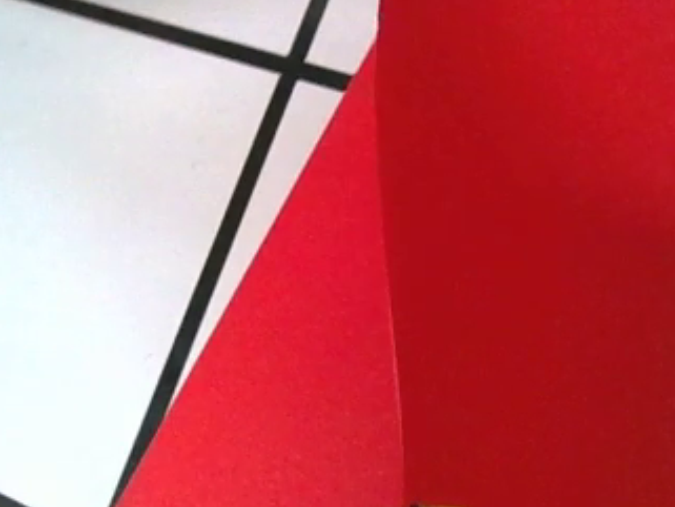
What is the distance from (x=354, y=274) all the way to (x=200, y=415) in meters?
0.039

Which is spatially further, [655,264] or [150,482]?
[150,482]

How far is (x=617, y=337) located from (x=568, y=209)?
24 mm

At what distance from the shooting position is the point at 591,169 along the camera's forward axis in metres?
0.143

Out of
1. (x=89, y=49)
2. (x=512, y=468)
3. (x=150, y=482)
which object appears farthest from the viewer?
(x=89, y=49)

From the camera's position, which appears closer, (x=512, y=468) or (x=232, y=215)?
(x=512, y=468)

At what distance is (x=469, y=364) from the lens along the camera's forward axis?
0.142m

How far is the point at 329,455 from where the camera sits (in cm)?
15.0

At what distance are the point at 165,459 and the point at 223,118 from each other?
67 millimetres

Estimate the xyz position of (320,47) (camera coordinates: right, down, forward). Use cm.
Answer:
(-0.3, -4.1, 16.6)

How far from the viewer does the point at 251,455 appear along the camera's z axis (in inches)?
6.06

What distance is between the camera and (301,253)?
15.8 cm

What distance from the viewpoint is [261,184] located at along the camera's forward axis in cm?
16.4

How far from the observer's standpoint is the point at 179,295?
16.4 cm

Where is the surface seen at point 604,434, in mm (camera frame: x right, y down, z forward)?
(44, 30, 134)

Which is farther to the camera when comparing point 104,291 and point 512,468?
point 104,291

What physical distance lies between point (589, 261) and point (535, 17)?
4.7 cm

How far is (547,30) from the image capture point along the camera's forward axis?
0.151m

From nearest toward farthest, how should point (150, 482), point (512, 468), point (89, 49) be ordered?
1. point (512, 468)
2. point (150, 482)
3. point (89, 49)

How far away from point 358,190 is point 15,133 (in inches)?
3.07

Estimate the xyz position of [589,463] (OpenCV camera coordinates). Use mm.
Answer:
(41, 35, 134)

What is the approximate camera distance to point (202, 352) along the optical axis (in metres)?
0.161

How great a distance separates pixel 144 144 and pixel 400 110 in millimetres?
54
